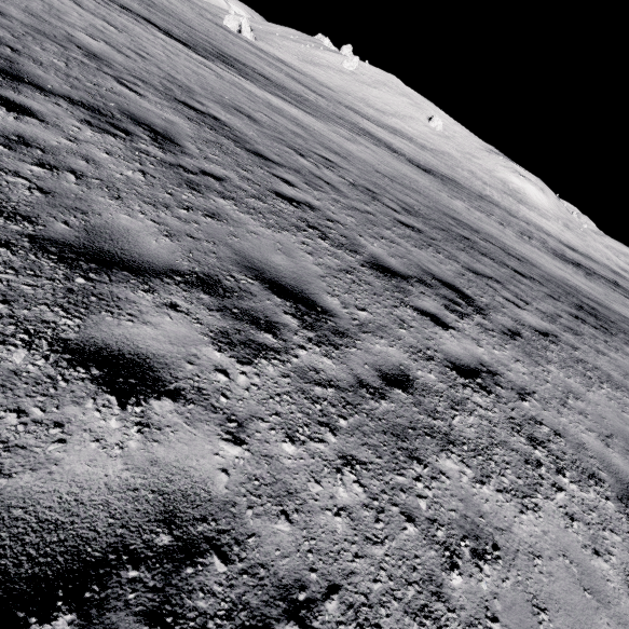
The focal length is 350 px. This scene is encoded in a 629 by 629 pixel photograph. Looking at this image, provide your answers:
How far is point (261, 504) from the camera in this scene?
5.93 feet

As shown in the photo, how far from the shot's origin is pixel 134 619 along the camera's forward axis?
1.26m

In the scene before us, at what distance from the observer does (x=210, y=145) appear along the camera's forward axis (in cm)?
653

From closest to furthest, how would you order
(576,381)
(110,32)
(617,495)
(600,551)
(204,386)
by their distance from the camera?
(204,386) < (600,551) < (617,495) < (576,381) < (110,32)

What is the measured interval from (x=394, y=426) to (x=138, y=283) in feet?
7.61

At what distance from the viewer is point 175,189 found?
435cm

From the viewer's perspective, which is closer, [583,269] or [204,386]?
[204,386]

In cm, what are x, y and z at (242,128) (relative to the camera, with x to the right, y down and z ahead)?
(-184, -473, 890)

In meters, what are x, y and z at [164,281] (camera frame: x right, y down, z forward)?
(-1.24, -0.27, 2.86)

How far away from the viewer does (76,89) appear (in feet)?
18.0

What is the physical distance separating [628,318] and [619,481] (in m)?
16.1

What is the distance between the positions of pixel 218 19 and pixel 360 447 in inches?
3262

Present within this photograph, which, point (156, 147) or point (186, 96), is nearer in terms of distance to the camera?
point (156, 147)

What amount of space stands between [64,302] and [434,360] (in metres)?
3.52

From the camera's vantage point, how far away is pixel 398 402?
3.05m

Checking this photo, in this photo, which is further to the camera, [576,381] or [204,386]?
[576,381]

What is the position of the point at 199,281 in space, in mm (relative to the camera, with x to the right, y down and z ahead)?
(-1028, -296, 3090)

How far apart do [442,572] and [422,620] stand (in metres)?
0.33

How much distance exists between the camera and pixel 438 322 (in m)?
4.96

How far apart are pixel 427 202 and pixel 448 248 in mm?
6228

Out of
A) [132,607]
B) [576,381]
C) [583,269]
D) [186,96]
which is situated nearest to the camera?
[132,607]

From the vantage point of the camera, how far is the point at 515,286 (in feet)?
31.1

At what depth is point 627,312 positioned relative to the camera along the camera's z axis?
17423 millimetres
